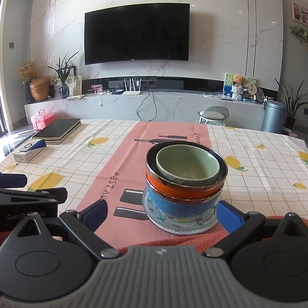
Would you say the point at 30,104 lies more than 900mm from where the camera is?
Yes.
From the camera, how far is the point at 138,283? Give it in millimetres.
41mm.
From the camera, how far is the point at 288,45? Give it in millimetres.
Maybe 1366mm.
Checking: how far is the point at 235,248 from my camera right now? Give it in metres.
Somewhere near 0.057m.
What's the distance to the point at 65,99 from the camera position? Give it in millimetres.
I'd estimate 1863mm.
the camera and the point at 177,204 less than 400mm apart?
Yes.
